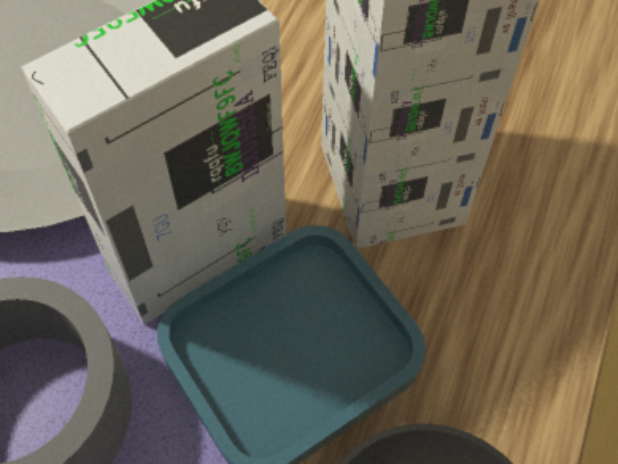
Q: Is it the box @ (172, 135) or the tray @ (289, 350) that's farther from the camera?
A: The tray.
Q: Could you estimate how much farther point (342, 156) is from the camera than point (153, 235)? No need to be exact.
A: 0.06 m.
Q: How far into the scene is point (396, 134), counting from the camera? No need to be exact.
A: 0.37 m.
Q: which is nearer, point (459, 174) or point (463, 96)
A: Point (463, 96).
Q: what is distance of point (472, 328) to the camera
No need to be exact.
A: 0.44 m.
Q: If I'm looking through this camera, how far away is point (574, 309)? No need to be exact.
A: 0.44 m.
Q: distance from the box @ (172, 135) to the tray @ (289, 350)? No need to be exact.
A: 0.15 m.
